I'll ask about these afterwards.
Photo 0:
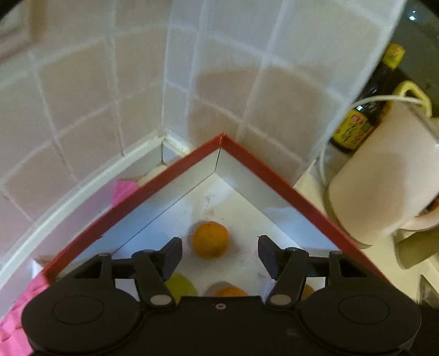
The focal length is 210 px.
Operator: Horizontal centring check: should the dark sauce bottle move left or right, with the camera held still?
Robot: left
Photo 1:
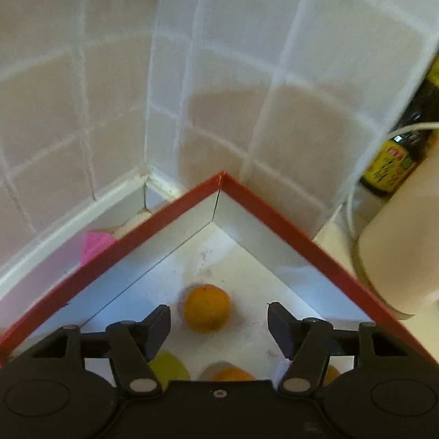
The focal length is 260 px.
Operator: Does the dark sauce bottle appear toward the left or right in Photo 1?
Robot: right
